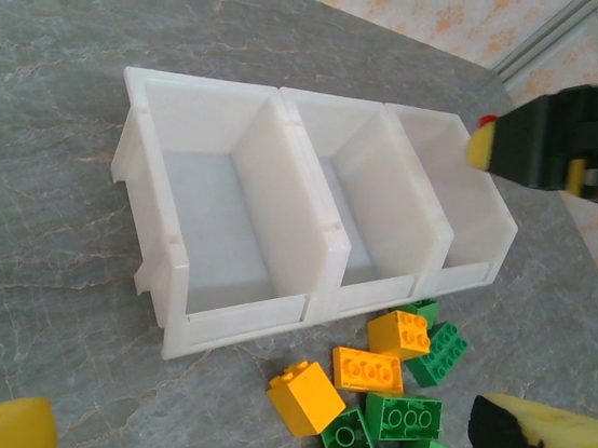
> Once the picture is given a quarter turn to the right, is the green lego seen at (430, 367) positioned higher or lower than the small orange-yellow rectangular plastic brick seen at (303, 394)?
a: higher
b: lower
b: lower
> Scanning the photo from its right edge to its left, does the centre come before or after the green lego seen at (430, 367)?
a: before
b: after
b: after
